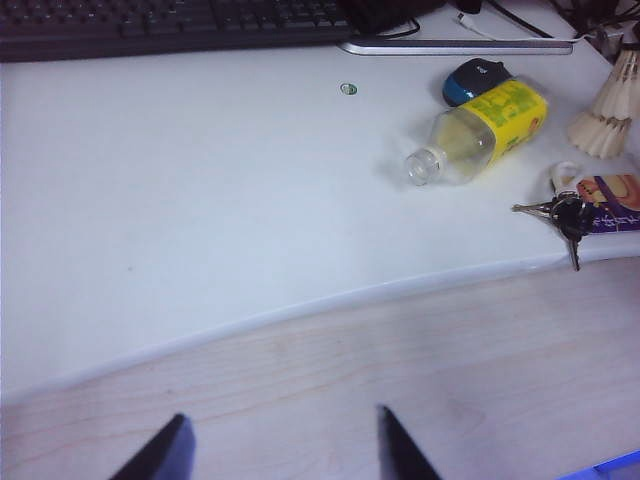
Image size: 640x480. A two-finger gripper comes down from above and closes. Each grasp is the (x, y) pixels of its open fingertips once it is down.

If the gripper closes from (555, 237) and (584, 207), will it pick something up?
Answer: Yes

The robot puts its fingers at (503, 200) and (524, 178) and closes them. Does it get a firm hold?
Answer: No

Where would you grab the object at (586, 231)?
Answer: [[533, 196], [595, 237]]

